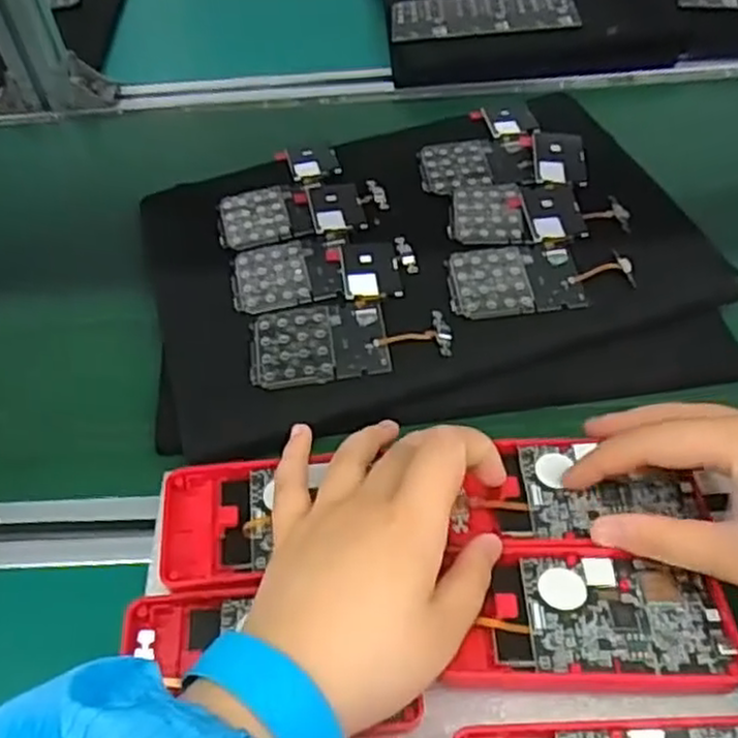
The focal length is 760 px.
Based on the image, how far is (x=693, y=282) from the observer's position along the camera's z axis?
1.520ft

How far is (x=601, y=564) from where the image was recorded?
0.335 meters

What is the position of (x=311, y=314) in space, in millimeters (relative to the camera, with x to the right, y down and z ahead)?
(-35, -33, 466)

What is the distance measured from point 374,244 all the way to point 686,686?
0.316 meters

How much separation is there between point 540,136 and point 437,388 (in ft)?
0.750

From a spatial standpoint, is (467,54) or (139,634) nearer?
(139,634)

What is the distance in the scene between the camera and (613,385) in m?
0.453

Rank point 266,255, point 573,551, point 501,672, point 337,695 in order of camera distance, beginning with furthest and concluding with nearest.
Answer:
point 266,255 → point 573,551 → point 501,672 → point 337,695

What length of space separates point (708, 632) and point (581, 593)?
5.1 cm

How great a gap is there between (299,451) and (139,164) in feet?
1.470

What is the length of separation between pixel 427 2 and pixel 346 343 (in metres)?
0.451

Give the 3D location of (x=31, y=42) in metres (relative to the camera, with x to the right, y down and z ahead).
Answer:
(-0.295, -0.285, 0.665)

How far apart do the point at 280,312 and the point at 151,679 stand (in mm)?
260

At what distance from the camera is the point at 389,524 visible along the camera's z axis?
296mm

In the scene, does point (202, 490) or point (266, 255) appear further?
point (266, 255)

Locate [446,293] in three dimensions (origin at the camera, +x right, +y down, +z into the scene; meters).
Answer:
(0.048, -0.047, 0.471)

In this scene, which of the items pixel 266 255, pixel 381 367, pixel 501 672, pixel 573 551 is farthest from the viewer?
pixel 266 255

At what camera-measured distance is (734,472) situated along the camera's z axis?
30.1 cm

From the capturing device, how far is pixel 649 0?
0.707 meters

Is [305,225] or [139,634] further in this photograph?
[305,225]

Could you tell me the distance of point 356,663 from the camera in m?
0.266

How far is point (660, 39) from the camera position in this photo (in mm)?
666

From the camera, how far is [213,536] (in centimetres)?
35.5
